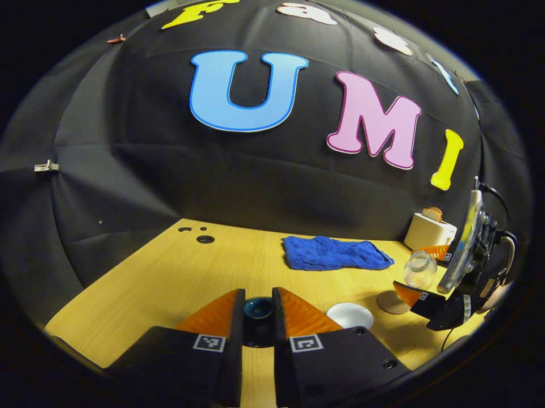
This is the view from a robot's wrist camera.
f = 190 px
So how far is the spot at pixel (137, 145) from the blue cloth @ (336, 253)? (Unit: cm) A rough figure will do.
The real-world distance between the spot at pixel (137, 145) and the blue cloth @ (336, 253) is approximately 73 cm.
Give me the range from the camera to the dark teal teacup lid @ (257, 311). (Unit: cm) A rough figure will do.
The camera is separated from the dark teal teacup lid @ (257, 311) by 11 cm.
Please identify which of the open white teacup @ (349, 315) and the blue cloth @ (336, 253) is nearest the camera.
The open white teacup @ (349, 315) and the blue cloth @ (336, 253) differ in depth, and the closer of them is the open white teacup.
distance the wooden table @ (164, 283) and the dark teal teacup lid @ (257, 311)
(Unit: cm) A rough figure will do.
The 3D distance between the wooden table @ (164, 283) and the dark teal teacup lid @ (257, 311) comes to 27 cm.
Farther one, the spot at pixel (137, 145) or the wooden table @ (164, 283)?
Checking the spot at pixel (137, 145) against the wooden table @ (164, 283), the farther from the camera turns out to be the spot at pixel (137, 145).
